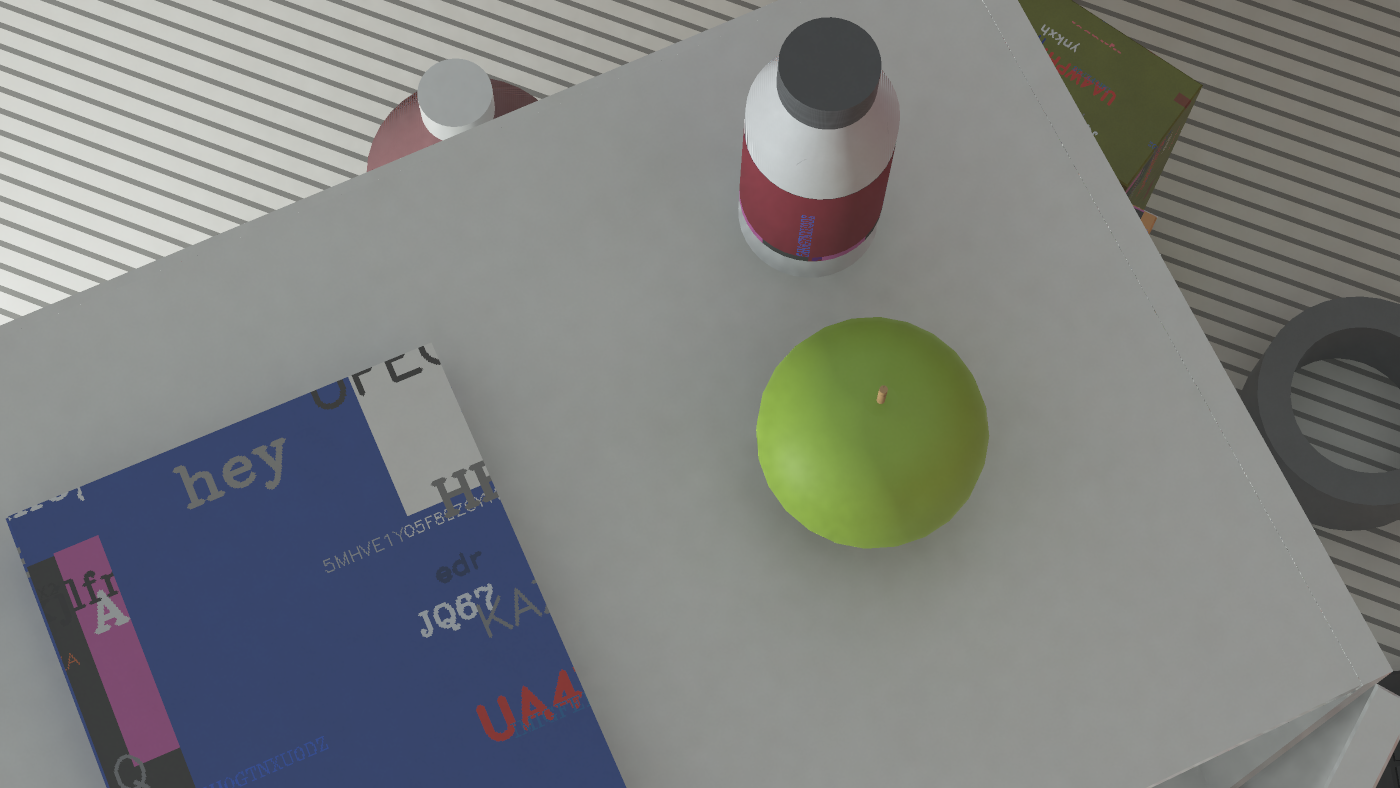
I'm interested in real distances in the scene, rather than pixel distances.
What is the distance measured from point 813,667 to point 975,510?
0.241ft

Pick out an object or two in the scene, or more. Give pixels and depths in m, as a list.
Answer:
- bottle (817, 150): 0.749 m

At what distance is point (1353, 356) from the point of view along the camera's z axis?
130.6 centimetres

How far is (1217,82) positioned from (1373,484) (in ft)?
0.815

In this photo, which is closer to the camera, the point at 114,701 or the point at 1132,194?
the point at 114,701

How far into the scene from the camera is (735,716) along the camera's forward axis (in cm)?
78.7

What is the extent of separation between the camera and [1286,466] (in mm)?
1244

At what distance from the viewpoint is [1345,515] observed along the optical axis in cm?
125.8

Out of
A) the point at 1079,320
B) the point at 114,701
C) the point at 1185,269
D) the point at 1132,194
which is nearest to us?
the point at 114,701

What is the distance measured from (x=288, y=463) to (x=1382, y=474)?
2.123 ft

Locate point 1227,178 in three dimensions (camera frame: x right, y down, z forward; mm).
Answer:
(280, -114, 1342)

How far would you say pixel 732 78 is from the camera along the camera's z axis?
0.855 metres

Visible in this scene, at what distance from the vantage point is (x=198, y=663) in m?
0.770

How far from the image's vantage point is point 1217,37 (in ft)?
4.486

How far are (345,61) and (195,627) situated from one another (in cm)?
63.5

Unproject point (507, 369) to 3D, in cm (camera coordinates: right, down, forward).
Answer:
(-6.3, -0.8, 82.2)

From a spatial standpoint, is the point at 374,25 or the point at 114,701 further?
the point at 374,25

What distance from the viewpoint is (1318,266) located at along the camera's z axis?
4.353 feet
